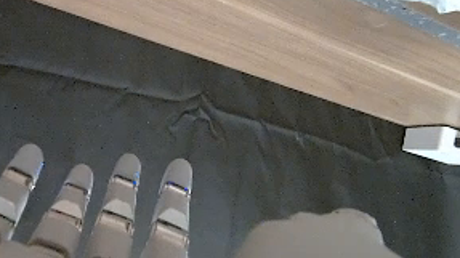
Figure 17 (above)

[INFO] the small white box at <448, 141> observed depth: 81.3 cm
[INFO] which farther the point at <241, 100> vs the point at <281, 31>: the point at <241, 100>
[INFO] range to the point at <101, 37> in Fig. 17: 52.8 cm
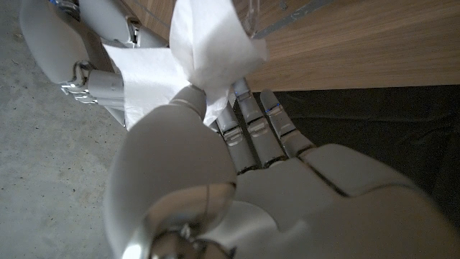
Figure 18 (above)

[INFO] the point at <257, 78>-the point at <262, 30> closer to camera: the point at <262, 30>
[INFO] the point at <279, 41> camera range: 39.9 cm
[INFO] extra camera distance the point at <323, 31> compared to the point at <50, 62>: 18.3 cm
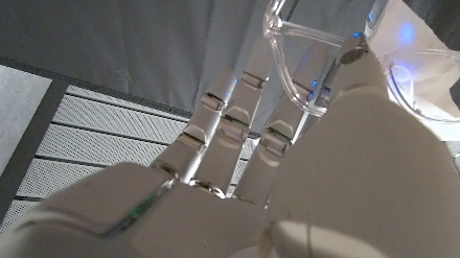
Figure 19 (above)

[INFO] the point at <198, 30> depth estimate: 61.0 cm
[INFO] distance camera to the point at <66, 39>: 67.8 cm
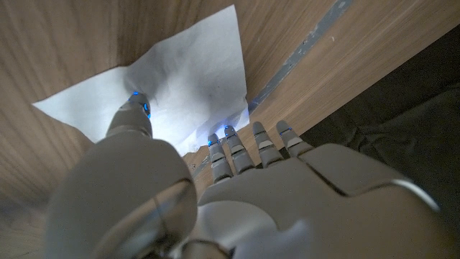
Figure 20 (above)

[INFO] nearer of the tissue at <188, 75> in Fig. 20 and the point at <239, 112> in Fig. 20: the tissue at <188, 75> in Fig. 20
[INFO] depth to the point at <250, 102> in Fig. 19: 12.6 cm
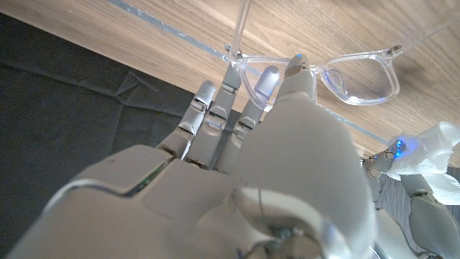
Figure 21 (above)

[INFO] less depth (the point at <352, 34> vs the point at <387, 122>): the point at <352, 34>
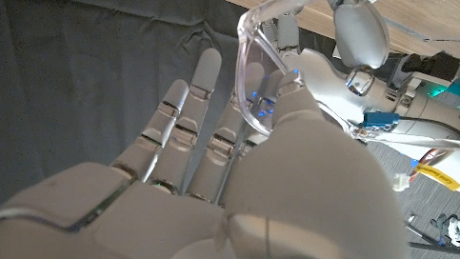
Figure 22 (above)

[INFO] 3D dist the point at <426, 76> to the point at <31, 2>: 64.1 cm
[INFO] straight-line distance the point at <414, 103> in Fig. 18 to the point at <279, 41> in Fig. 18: 30.7 cm
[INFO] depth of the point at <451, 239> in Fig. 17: 91.1 cm
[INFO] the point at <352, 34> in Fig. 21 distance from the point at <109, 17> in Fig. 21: 38.0 cm
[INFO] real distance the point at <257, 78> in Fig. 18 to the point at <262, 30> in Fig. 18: 25.3 cm
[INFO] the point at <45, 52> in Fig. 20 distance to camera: 8.8 cm
